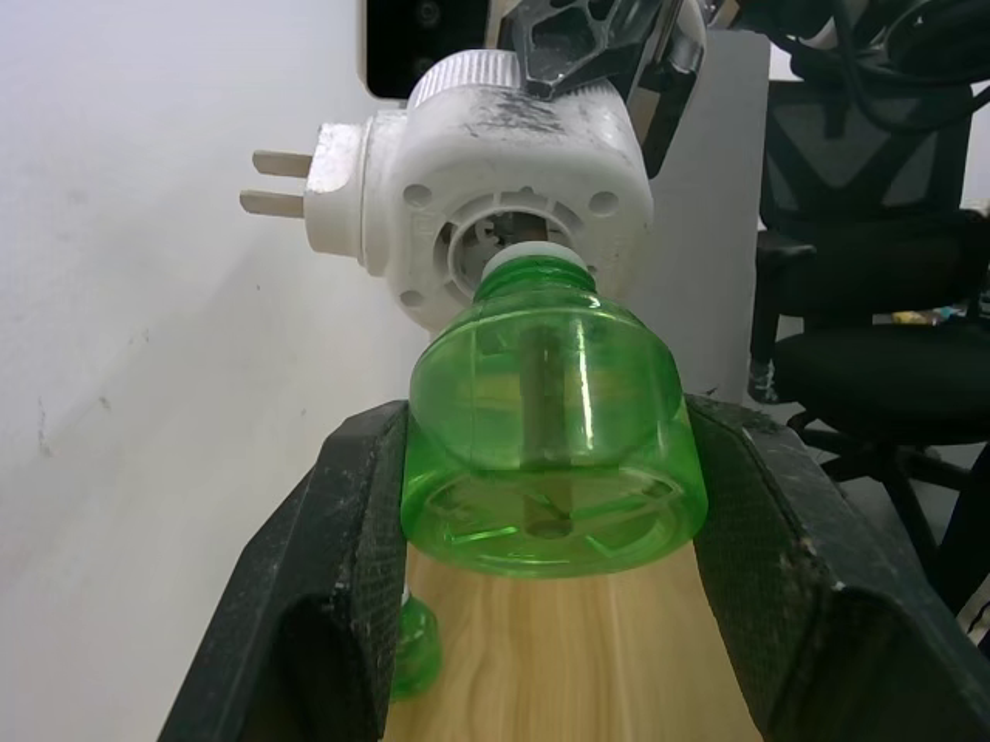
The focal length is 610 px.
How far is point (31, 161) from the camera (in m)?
0.248
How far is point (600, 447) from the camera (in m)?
0.074
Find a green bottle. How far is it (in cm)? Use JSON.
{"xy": [551, 456], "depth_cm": 7.4}
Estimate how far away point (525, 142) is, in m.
0.101
